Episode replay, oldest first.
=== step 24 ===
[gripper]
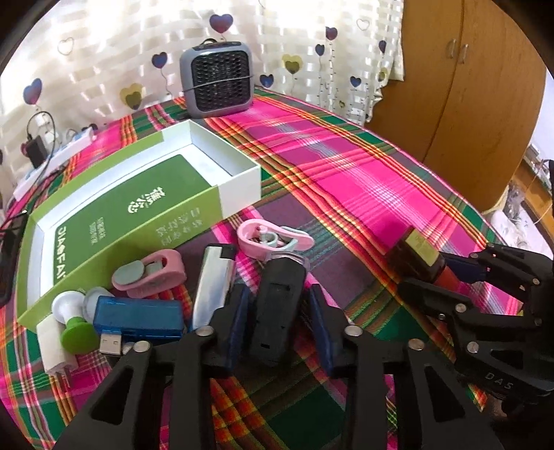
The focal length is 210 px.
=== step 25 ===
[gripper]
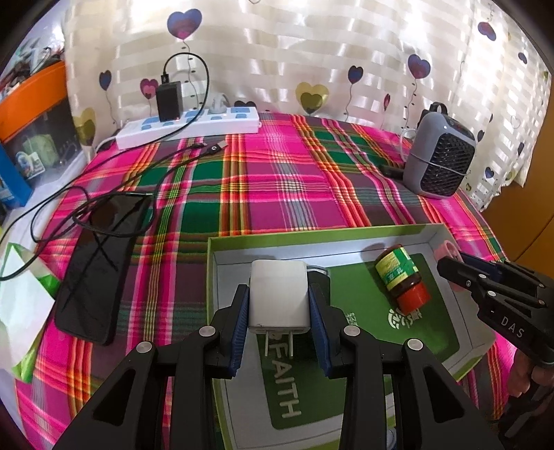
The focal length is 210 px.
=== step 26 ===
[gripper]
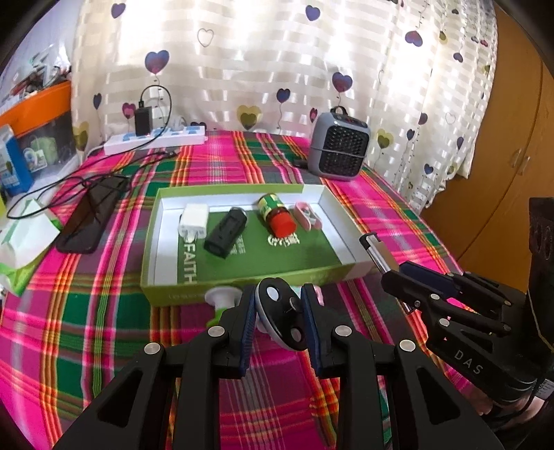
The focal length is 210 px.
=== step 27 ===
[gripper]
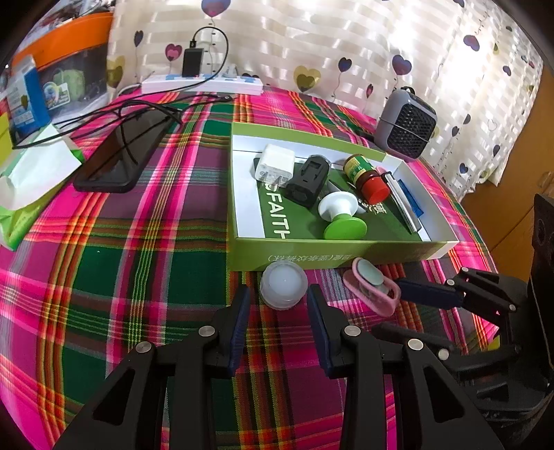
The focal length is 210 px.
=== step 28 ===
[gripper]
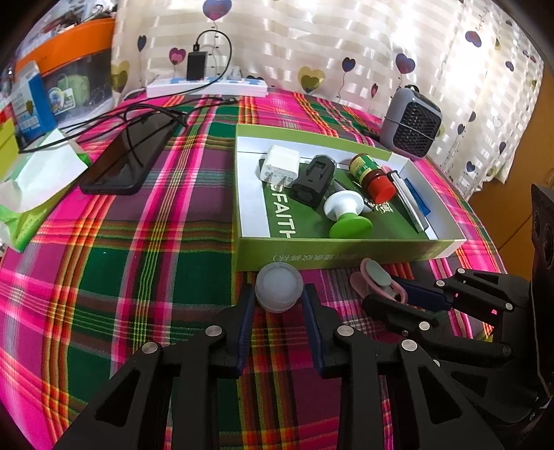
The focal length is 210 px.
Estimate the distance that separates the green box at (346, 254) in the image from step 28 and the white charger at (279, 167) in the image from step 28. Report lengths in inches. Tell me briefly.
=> Around 3.7 inches.
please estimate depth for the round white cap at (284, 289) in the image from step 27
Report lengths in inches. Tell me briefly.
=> Maybe 4.6 inches.
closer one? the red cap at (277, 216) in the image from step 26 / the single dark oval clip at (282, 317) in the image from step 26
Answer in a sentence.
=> The single dark oval clip is the nearer one.
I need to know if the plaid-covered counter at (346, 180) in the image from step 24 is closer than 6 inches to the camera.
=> No.
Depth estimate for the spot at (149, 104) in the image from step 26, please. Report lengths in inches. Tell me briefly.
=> About 15.6 inches.
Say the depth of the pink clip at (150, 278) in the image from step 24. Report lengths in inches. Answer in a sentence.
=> The camera is 4.3 inches from the pink clip at (150, 278) in the image from step 24.
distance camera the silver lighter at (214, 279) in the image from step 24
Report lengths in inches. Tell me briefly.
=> About 4.8 inches from the camera.
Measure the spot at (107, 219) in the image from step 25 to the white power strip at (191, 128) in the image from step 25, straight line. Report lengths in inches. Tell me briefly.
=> Somewhere around 7.9 inches.
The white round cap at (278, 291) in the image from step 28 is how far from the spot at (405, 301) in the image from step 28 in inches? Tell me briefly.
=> Straight line: 3.6 inches.
